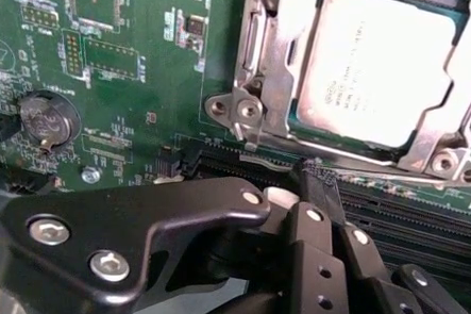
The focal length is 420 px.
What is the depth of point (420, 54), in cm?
12.3
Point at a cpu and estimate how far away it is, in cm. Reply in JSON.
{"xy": [383, 68], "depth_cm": 12.6}
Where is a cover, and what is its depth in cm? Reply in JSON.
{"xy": [259, 52], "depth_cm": 13.2}
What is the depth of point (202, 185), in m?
0.108
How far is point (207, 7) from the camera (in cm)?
13.2
